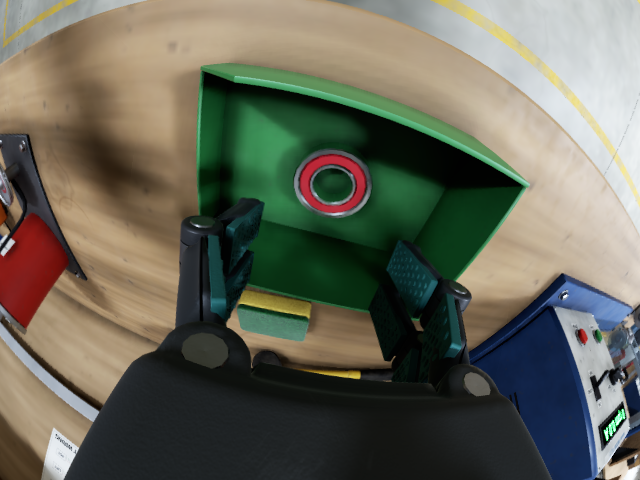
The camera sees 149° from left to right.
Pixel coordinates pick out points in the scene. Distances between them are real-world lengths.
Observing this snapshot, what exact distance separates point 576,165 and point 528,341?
0.961ft

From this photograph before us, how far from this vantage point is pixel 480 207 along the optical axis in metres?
0.141

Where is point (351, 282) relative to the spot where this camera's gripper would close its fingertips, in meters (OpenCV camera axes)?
(0.026, 0.019, 0.074)

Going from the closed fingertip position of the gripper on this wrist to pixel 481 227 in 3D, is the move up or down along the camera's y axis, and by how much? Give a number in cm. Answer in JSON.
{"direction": "up", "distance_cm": 2.5}

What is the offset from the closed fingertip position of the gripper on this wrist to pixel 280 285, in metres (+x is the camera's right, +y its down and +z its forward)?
(-0.031, 0.018, 0.054)

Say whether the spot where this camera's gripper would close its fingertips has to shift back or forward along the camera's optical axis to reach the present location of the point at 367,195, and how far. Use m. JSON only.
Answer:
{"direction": "forward", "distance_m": 0.059}

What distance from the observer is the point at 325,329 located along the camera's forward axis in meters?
0.366

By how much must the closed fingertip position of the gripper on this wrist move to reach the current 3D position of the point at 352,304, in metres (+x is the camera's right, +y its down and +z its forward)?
(0.024, 0.033, 0.058)

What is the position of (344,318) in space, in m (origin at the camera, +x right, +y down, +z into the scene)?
(0.035, 0.113, 0.340)

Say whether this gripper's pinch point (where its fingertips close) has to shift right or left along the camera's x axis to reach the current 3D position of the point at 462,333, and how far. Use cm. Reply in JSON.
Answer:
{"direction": "right", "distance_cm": 4.2}

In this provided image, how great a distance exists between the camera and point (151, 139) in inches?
7.21

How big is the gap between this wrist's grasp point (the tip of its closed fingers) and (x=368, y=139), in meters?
0.109

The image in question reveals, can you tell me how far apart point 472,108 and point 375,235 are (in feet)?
0.478

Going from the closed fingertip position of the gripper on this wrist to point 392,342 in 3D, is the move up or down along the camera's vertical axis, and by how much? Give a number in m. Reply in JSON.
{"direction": "down", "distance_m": 0.033}

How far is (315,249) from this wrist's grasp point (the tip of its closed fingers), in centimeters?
9.3

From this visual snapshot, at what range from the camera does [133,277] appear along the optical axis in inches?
13.48

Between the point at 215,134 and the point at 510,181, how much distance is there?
206mm

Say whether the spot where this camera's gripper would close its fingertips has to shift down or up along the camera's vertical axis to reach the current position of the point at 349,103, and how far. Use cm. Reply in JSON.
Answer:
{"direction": "up", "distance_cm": 7.3}

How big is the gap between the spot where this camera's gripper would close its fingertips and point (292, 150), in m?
0.106

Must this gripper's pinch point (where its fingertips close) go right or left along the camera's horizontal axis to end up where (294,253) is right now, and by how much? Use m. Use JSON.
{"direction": "left", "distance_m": 0.023}
